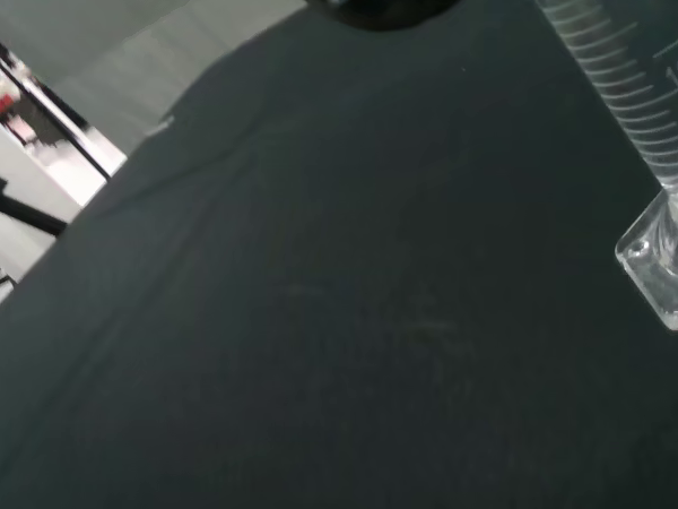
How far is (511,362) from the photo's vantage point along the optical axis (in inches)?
8.48

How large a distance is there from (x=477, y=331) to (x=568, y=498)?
0.072m

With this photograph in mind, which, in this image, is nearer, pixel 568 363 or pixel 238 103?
pixel 568 363

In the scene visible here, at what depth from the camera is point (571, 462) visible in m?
0.179

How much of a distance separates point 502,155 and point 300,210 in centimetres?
12.8

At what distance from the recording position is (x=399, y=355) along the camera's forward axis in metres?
0.249

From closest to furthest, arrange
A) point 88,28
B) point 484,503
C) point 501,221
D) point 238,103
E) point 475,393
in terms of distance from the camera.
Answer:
point 484,503 < point 475,393 < point 501,221 < point 238,103 < point 88,28

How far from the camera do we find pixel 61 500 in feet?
1.016

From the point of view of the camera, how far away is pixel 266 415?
0.268m

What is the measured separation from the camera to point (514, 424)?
0.648ft

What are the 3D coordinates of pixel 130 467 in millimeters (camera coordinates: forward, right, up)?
(297, -89, -91)

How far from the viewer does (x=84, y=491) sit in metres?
0.305

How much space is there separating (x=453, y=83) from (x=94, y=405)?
265mm

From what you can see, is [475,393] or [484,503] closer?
[484,503]

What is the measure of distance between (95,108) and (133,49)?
0.965 feet

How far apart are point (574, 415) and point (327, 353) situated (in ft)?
0.364

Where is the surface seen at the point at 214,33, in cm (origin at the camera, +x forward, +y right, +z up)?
(188.0, -33.7, 59.8)

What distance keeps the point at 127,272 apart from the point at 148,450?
213 millimetres

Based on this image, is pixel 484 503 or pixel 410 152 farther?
pixel 410 152

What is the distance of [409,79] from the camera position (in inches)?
17.51

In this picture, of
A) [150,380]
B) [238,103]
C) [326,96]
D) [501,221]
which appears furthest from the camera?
[238,103]

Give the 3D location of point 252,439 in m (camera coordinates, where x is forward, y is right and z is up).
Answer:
(0.263, -0.033, -0.070)

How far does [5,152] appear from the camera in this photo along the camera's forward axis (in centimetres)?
243.1
